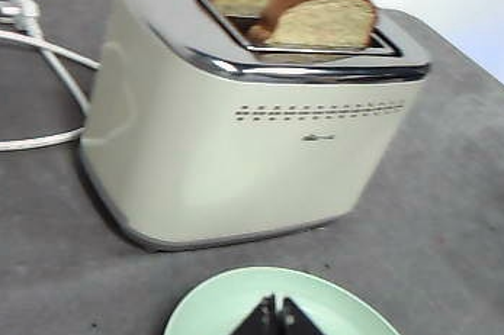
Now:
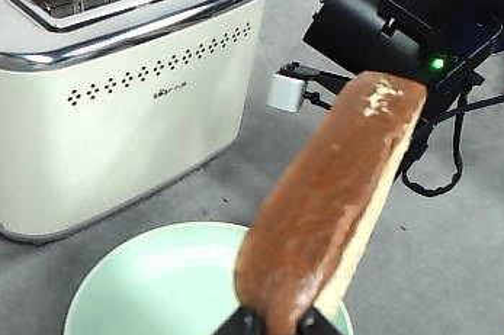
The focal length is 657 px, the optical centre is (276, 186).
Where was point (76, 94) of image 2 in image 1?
[244, 111]
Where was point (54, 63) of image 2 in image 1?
[237, 74]
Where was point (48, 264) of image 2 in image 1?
[154, 271]
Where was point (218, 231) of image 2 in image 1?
[320, 286]
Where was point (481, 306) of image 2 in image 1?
out of view
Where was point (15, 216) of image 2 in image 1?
[142, 213]
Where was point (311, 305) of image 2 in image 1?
moved
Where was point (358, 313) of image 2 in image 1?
out of view
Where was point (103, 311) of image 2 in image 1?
[198, 327]
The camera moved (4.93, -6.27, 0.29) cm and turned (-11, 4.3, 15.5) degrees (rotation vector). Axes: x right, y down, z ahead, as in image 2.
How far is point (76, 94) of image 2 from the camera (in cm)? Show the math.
Match in image 1: (244, 111)
Lens distortion: small
Without the rotation = (244, 111) rotated by (11, -4.3, -15.5) degrees = (155, -2)
Parallax in y = -2 − 94 = -96 px
Pixels from centre = -2 − 186 = -188 px
Depth = (focal length × move down − pixels from centre × move ahead) / parallax = (657 × (-6.27) − (-188) × 0.29) / (-96) = (-4119.39 − (-54.52)) / (-96) = -4064.87 / (-96) = 42.3 cm
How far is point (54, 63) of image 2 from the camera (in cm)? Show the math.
Match in image 1: (237, 74)
Lens distortion: small
Without the rotation = (237, 74) rotated by (11, -4.3, -15.5) degrees = (136, -39)
Parallax in y = -39 − 63 = -102 px
Pixels from centre = -39 − 186 = -225 px
Depth = (focal length × move down − pixels from centre × move ahead) / parallax = (657 × (-6.27) − (-225) × 0.29) / (-102) = (-4119.39 − (-65.25)) / (-102) = -4054.14 / (-102) = 39.7 cm
